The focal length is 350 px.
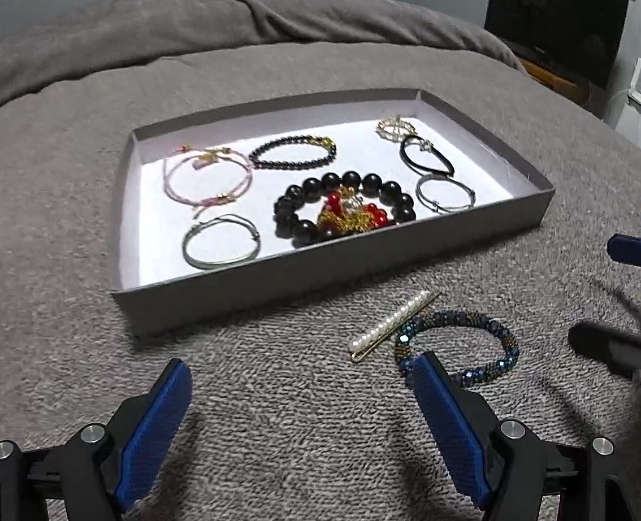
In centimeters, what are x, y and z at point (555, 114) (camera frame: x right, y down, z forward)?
(41.4, -25.7, 47.0)

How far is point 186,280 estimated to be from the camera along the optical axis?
5.50 inches

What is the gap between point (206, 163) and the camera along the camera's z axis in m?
0.269

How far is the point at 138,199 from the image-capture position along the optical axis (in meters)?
0.233

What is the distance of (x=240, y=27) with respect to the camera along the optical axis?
0.569 metres

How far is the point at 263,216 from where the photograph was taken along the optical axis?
226 millimetres

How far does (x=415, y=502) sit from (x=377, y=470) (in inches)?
0.81

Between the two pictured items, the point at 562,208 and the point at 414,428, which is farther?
the point at 562,208

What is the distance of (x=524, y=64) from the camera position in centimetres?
110.5

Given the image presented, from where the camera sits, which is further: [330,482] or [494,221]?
[494,221]

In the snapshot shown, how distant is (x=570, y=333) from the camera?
4.85 inches

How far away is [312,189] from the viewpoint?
233mm

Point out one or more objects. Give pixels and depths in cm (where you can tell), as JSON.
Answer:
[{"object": "grey cord bangle", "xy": [222, 241]}, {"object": "shallow grey tray", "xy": [321, 274], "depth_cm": 17.1}, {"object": "dark blue beaded bracelet", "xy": [459, 344]}, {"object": "grey bed cover", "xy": [21, 328], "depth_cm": 14.8}, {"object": "large black bead bracelet", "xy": [346, 206]}, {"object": "black cord bracelet", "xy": [428, 155]}]

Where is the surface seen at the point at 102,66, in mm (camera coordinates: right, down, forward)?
(-413, -380, 495)

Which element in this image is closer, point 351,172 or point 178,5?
point 351,172

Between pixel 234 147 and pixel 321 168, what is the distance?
83mm

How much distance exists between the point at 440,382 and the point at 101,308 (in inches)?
6.89

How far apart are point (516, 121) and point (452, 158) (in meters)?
0.213
